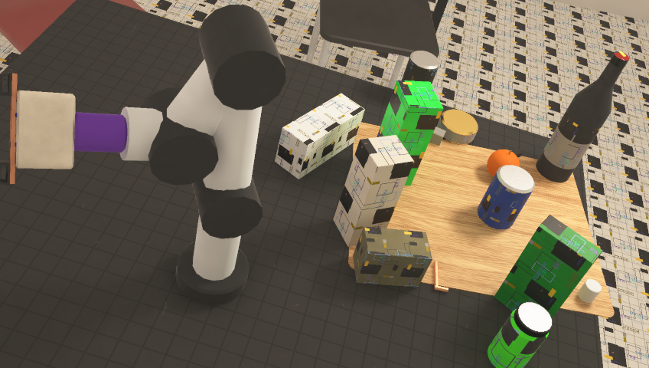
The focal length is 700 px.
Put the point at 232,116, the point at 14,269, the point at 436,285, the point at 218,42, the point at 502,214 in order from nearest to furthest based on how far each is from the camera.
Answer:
the point at 218,42 → the point at 232,116 → the point at 14,269 → the point at 436,285 → the point at 502,214

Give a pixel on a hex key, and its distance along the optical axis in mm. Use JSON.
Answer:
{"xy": [436, 279], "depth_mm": 1222}

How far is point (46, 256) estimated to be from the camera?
109.1 centimetres

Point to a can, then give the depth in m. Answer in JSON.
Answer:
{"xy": [458, 126], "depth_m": 1.508}

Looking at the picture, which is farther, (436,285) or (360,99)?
(360,99)

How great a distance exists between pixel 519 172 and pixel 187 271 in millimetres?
642

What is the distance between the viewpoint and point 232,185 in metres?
0.94

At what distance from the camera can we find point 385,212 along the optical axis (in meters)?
1.21

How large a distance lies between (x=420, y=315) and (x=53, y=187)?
65.6cm

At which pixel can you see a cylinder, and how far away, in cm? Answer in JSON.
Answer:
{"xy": [589, 290], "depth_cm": 125.0}

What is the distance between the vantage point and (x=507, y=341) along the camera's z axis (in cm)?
108.0

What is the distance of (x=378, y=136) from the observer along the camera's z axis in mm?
1376

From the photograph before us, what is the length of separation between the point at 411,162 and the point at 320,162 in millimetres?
280

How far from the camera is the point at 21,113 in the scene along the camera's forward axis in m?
0.81

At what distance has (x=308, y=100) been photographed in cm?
152.2

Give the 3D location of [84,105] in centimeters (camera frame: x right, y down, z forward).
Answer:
(-46.3, -15.1, 135.5)

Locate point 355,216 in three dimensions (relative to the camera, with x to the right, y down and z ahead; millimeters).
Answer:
(53, 55, 1197)

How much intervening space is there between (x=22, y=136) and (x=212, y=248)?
1.070 feet

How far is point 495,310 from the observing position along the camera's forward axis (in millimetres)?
1211

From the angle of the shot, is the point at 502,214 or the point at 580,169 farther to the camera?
the point at 580,169
